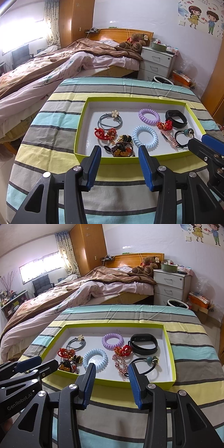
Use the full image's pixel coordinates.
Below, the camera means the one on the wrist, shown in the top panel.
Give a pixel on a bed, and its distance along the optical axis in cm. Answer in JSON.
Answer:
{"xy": [44, 74], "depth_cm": 63.3}

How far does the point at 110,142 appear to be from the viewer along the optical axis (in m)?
0.193

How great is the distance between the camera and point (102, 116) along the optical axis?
241 millimetres

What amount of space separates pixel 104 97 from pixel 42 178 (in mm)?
218

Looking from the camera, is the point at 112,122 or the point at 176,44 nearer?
the point at 112,122

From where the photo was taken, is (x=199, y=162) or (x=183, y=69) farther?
(x=183, y=69)

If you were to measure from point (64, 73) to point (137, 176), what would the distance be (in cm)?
65.0

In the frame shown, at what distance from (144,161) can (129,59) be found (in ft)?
3.903

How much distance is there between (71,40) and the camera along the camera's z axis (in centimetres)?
176.5

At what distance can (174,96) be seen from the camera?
0.343 m

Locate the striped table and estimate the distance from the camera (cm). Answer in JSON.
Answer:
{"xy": [105, 189], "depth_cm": 12.9}

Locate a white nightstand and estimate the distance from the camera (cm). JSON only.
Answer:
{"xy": [158, 62], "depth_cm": 107.8}

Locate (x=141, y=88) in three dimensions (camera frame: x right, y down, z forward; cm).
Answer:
(10.6, -8.6, 36.3)

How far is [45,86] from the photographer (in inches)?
19.87

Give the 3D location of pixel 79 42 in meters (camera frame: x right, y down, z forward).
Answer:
(-0.657, -1.351, 1.673)

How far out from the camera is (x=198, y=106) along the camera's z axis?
0.307 metres

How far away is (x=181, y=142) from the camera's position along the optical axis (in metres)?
0.193

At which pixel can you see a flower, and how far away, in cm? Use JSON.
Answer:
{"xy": [111, 120], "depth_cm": 23.8}

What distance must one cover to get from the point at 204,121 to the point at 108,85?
35.3cm

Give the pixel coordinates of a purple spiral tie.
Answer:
(149, 115)

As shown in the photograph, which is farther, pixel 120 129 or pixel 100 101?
pixel 100 101

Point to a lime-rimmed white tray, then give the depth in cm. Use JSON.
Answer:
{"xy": [135, 99], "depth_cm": 25.8}

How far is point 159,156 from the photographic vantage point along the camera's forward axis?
0.143m
